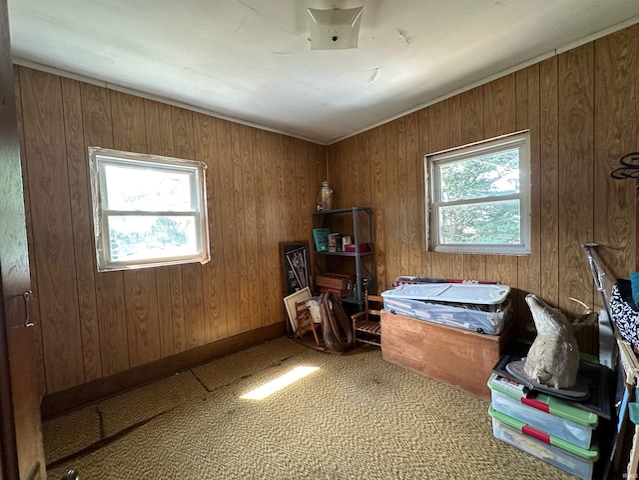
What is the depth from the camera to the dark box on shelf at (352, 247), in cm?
281.2
